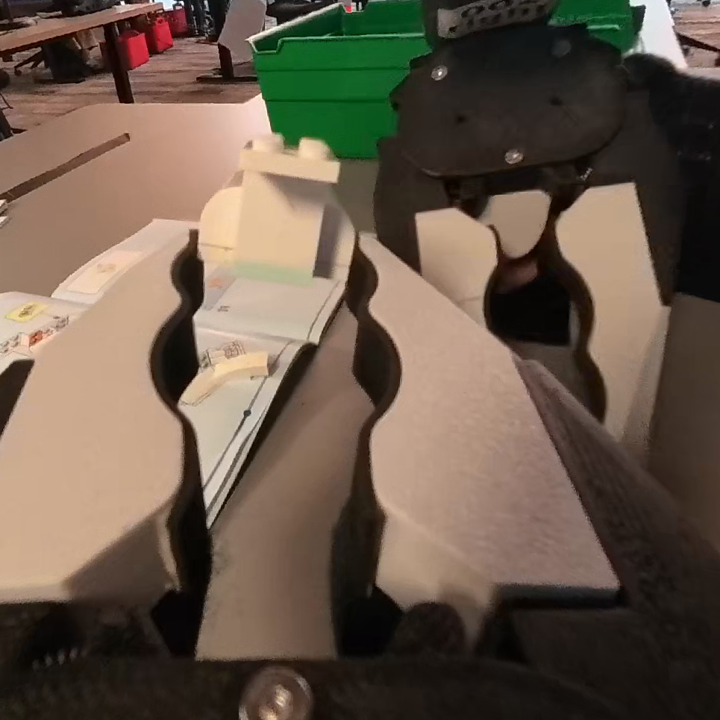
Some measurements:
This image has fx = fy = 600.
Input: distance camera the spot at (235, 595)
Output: 19.6 cm.
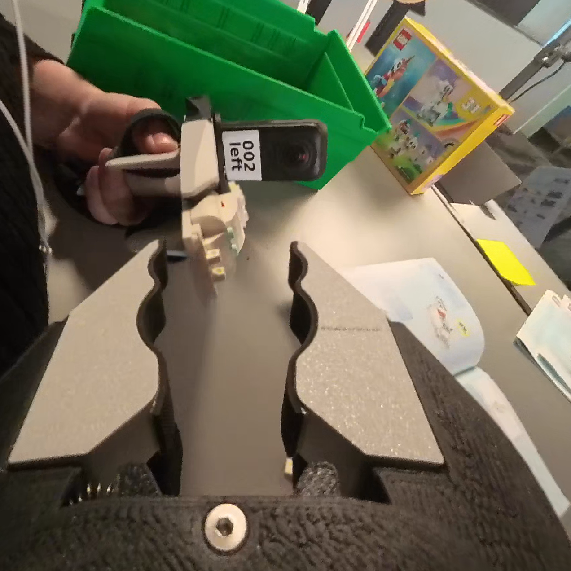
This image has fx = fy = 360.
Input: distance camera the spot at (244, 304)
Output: 28.9 cm.
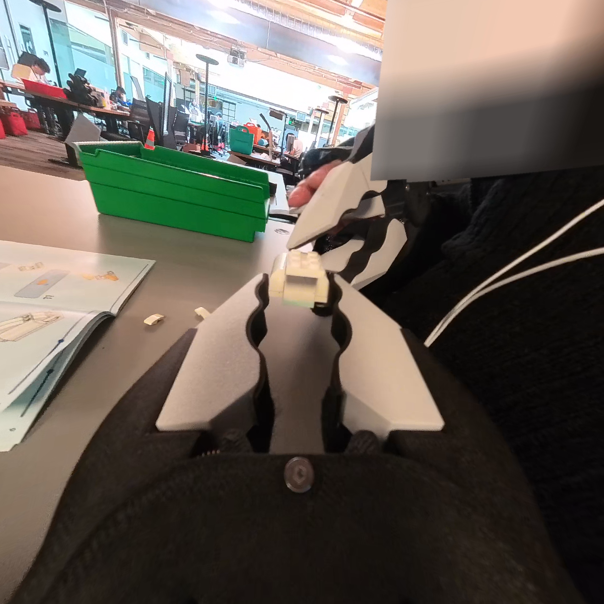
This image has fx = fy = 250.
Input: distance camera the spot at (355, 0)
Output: 399.7 cm.
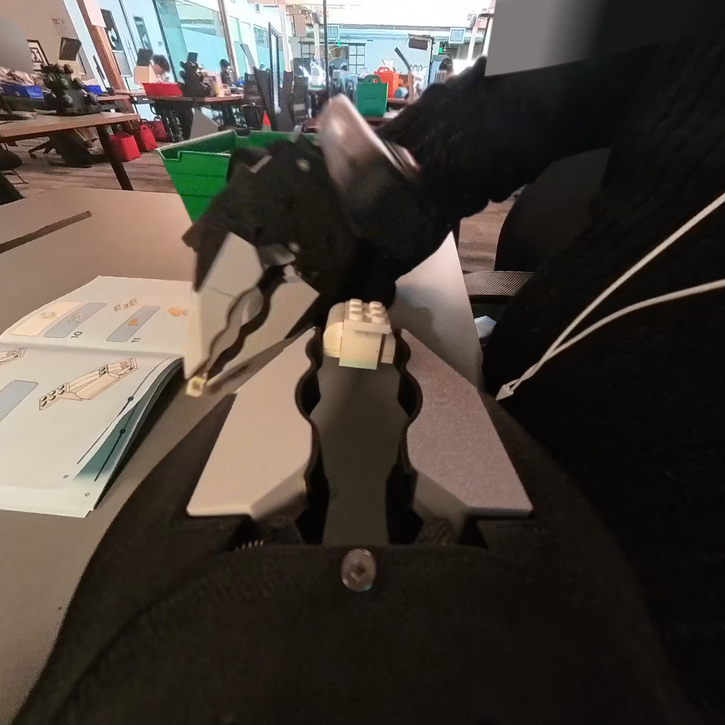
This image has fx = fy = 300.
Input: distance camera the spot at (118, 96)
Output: 397.9 cm.
